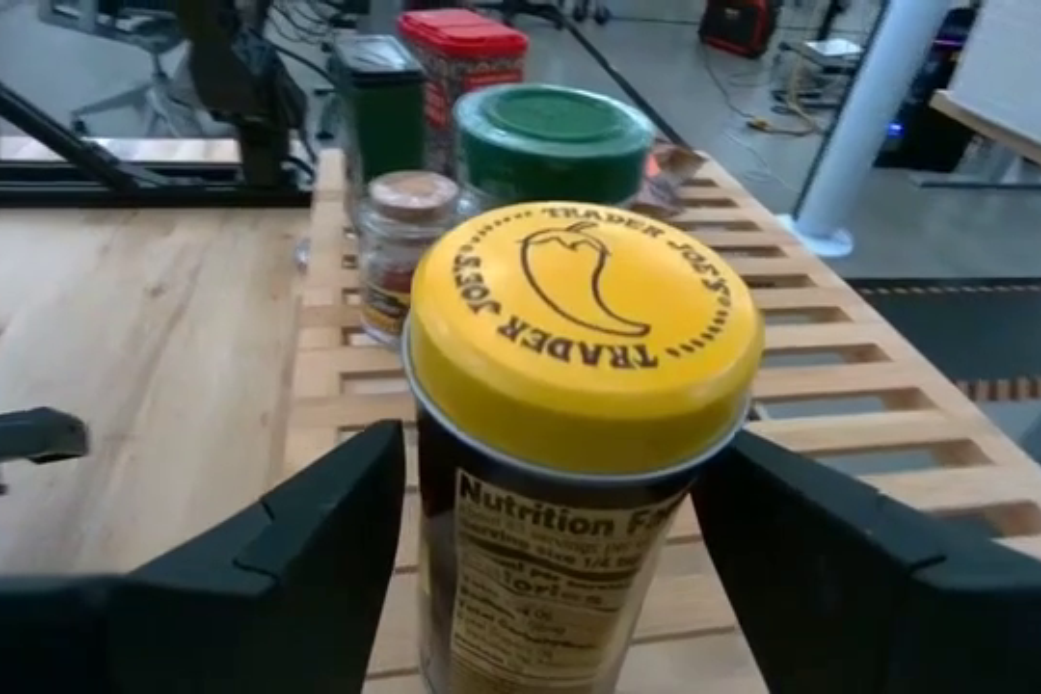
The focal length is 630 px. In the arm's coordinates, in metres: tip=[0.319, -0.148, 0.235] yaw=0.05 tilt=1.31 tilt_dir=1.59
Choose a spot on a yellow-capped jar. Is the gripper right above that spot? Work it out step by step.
Yellow-capped jar: pixel (583, 367)
Going straight down, the gripper lands at: (541, 452)
Offset right in the image ≈ -0.002 m
Offset up in the image ≈ -0.020 m, after correcting for the viewing angle (in raw pixels, the point is above the landing spot)
Image right, in the arm's axes = (cos(yaw), sin(yaw)) = (cos(0.05), sin(0.05)) = (0.999, 0.050)
Image up, in the arm's axes = (-sin(yaw), cos(yaw)) = (-0.050, 0.999)
Move = offset right × image right + offset up × image up = -0.002 × (0.999, 0.050) + (-0.020) × (-0.050, 0.999) = (-0.001, -0.020) m
Target = tip + move = (0.319, -0.148) + (-0.001, -0.020) = (0.318, -0.168) m
Length of the move = √((-0.001)² + (-0.020)²) = 0.02002 m
Lined up (within 0.02 m)? 0.02002 ≥ 0.02, so no
